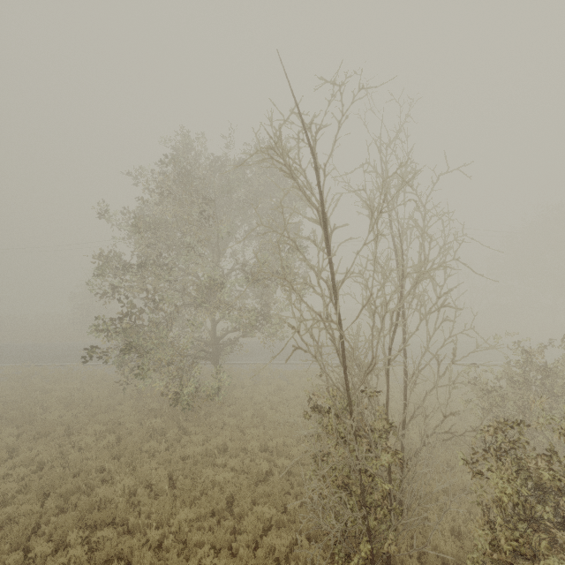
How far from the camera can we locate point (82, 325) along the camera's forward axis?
33906 mm

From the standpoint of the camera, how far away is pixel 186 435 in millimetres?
12695

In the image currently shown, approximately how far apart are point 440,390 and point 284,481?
11919 mm

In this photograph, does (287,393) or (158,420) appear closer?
(158,420)

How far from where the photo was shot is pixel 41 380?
19.0 m

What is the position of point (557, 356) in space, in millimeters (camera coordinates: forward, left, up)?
(22172, -21583, -5785)

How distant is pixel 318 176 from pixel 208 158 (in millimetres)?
10826

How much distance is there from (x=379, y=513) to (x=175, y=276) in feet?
36.0

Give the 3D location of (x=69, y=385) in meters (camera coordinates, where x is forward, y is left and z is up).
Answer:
(17.36, 13.10, -6.32)

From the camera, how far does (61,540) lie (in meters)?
7.41

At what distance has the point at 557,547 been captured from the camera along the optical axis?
5.02m

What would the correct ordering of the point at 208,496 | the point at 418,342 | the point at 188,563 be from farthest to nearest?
the point at 418,342 > the point at 208,496 > the point at 188,563

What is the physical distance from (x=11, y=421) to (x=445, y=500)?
1838cm

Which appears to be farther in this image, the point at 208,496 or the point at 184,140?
the point at 184,140

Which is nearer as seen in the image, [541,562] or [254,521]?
[541,562]

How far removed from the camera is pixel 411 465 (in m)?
6.61

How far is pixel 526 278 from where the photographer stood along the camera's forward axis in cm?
3394

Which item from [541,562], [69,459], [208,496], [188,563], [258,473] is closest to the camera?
[541,562]

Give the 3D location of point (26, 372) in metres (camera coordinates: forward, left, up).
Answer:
(20.95, 19.02, -6.65)

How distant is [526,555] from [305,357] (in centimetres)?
1867

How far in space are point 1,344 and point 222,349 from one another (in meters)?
28.7

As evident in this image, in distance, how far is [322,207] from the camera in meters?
3.99

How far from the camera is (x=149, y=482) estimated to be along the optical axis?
950cm
